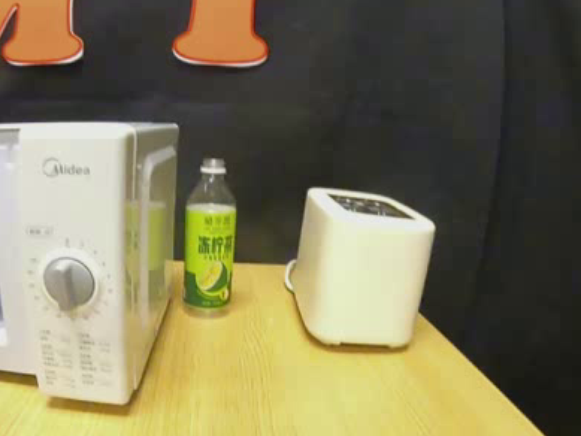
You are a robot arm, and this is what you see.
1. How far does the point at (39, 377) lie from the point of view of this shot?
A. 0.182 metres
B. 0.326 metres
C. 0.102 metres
B
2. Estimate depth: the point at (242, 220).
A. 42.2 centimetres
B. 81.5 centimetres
B
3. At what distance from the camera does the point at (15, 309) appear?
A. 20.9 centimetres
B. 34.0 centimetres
B
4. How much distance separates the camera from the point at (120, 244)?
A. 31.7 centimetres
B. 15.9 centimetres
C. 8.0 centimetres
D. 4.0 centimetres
A
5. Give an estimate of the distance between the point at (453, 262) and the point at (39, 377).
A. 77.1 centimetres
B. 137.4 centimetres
A
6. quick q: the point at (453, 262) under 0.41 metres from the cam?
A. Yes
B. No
B
